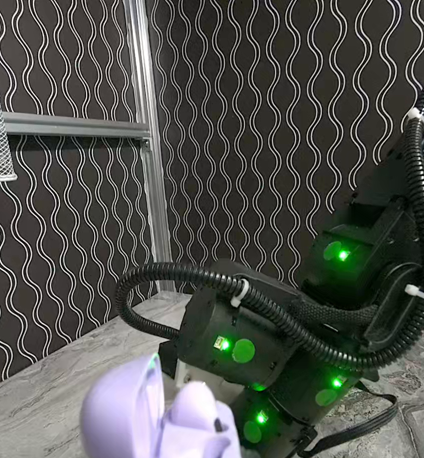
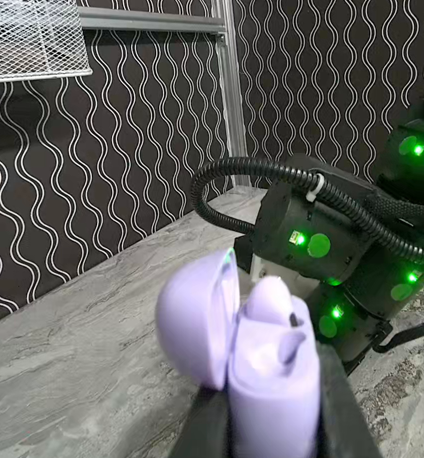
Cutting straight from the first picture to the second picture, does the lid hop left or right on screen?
right
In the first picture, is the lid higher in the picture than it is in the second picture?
no
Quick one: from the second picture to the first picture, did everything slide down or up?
down
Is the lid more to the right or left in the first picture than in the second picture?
left
